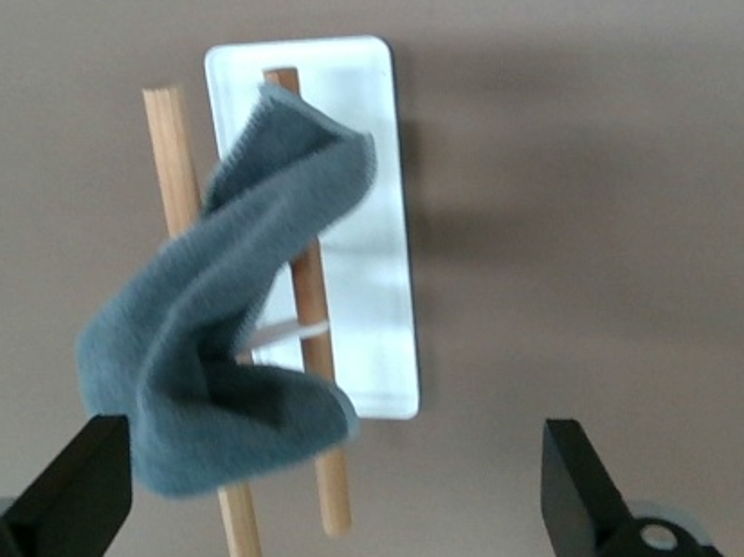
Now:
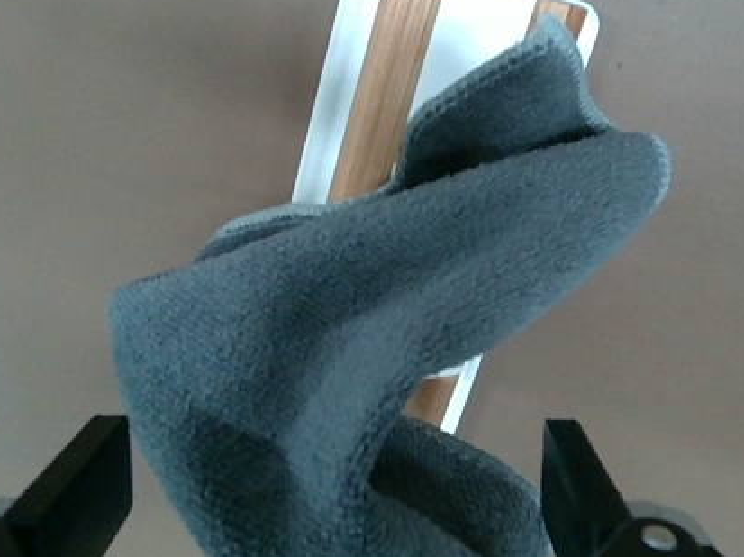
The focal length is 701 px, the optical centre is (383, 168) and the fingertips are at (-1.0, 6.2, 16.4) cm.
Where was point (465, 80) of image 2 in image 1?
[241, 139]
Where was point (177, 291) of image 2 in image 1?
[94, 321]
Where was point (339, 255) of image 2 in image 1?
[163, 272]
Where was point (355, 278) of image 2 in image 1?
[174, 282]
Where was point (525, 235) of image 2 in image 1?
[267, 227]
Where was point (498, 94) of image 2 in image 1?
[258, 142]
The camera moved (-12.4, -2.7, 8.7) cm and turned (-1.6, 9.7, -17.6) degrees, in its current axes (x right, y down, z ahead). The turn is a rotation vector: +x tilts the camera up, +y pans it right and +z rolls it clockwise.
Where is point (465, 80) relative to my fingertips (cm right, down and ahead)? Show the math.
Same point in image 1: (241, 139)
Lens distortion: small
With the camera's turn undone = (241, 139) rotated by (1.6, -9.7, 17.6) degrees = (133, 55)
Parallax in x = 133 − 465 = -332 px
Pixels from centre = 133 − 383 = -250 px
Depth = (focal length × move right − pixels from centre × move ahead) ÷ parallax = (701 × (-12.4) − (-250) × 8.7) ÷ (-332) = (-8692.4 − (-2175)) ÷ (-332) = -6517.4 ÷ (-332) = 19.6 cm
Right of the camera = (x − centre x) × depth ÷ focal length = (465 − 383) × 19.6 ÷ 701 = 2.3 cm
Down from the camera = (y − centre y) × depth ÷ focal length = (80 − 168) × 19.6 ÷ 701 = -2.5 cm
From the fingertips = (right, down, depth) − fingertips = (2.3, -2.5, 19.6) − (-1.0, 6.2, 16.4) = (3.3, -8.7, 3.2) cm
Is that point where the fingertips would close? no
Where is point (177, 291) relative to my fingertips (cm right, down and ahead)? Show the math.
Same point in image 1: (94, 321)
Lens distortion: small
With the camera's turn undone = (94, 321) rotated by (1.6, -9.7, 17.6) degrees = (-88, 192)
Parallax in x = -88 − 177 = -265 px
Pixels from centre = -88 − 383 = -471 px
Depth = (focal length × move right − pixels from centre × move ahead) ÷ parallax = (701 × (-12.4) − (-471) × 8.7) ÷ (-265) = (-8692.4 − (-4097.7)) ÷ (-265) = -4594.7 ÷ (-265) = 17.3 cm
Right of the camera = (x − centre x) × depth ÷ focal length = (177 − 383) × 17.3 ÷ 701 = -5.1 cm
Down from the camera = (y − centre y) × depth ÷ focal length = (291 − 168) × 17.3 ÷ 701 = 3.0 cm
From the fingertips = (right, down, depth) − fingertips = (-5.1, 3.0, 17.3) − (-1.0, 6.2, 16.4) = (-4.1, -3.2, 0.9) cm
Is that point where the fingertips would close? no
